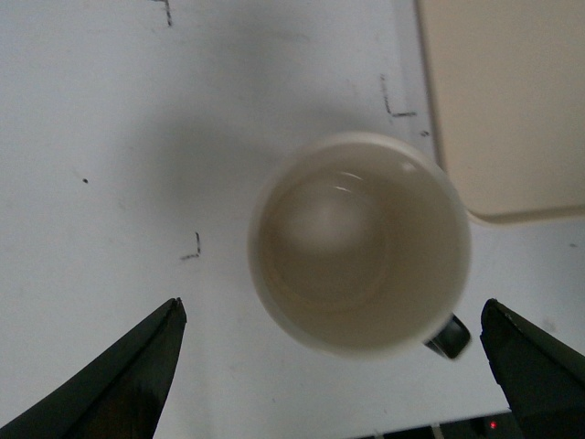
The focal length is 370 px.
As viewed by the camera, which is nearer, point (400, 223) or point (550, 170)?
point (400, 223)

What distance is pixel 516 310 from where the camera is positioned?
0.246 metres

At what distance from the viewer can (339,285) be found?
23.2cm

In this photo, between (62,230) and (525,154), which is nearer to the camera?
(62,230)

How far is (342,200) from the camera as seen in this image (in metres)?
0.240

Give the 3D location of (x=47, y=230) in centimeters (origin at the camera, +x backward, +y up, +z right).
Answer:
(-22.2, -0.4, -15.0)

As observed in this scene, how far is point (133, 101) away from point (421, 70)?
0.194 m

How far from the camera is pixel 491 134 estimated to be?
0.829 feet

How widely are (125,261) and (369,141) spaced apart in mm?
163

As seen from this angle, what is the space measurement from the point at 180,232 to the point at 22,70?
5.60 inches

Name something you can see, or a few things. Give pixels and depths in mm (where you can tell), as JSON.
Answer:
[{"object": "empty mug", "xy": [358, 241], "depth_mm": 236}, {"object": "handle", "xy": [451, 336]}]

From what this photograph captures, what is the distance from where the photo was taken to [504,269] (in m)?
0.247

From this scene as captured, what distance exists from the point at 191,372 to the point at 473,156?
234 mm

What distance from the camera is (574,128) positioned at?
0.258 meters

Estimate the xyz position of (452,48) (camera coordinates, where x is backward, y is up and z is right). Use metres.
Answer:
(-0.254, 0.123, 0.112)

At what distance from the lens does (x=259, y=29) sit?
0.797 feet

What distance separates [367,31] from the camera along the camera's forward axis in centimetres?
25.0
